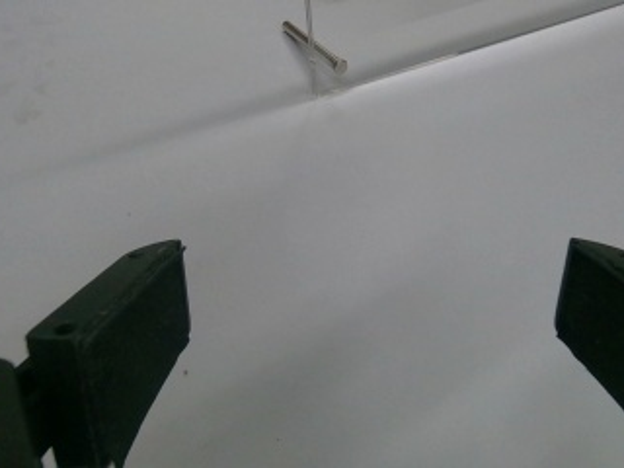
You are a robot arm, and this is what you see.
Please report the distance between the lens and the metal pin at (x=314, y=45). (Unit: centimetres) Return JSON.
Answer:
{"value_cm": 25.7}
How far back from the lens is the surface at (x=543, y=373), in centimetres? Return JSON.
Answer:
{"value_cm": 14.4}
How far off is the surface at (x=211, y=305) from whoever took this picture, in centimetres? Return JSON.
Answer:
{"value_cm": 16.0}
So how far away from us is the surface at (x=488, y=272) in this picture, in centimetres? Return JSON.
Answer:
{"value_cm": 16.7}
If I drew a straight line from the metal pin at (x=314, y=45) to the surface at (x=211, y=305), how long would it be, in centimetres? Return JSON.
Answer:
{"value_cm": 17.6}
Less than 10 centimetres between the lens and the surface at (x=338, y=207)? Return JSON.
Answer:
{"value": false}
